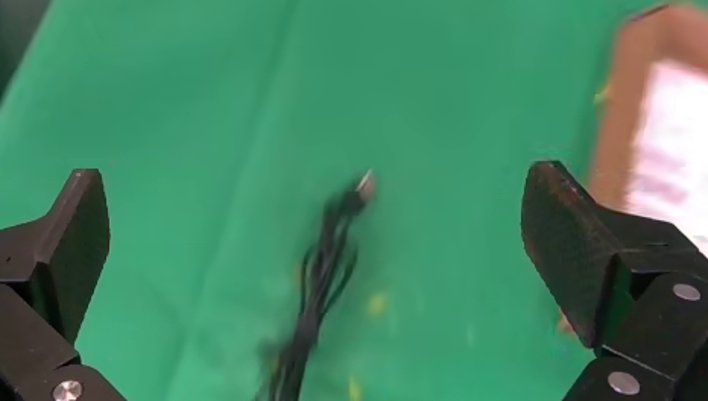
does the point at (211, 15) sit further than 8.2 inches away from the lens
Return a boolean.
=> True
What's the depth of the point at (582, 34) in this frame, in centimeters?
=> 53.3 centimeters or so.
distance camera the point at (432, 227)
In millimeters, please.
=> 478 millimeters from the camera.
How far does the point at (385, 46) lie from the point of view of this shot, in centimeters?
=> Close to 47.7 centimeters.
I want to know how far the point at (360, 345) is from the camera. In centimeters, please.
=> That's 45.6 centimeters.
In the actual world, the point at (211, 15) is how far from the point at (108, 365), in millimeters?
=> About 237 millimeters apart.
